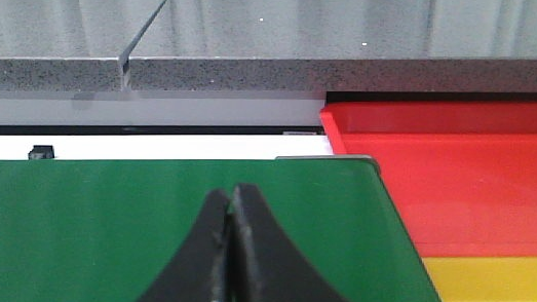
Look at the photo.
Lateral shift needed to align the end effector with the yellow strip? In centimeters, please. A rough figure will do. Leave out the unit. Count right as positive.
18

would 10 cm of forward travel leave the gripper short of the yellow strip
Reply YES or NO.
YES

